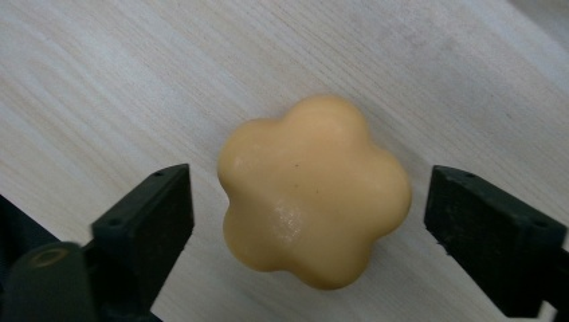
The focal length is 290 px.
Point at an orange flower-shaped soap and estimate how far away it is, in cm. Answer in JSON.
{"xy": [326, 161], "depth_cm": 9.4}
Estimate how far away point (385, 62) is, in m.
0.115
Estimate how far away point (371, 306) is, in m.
0.144
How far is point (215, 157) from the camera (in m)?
0.132
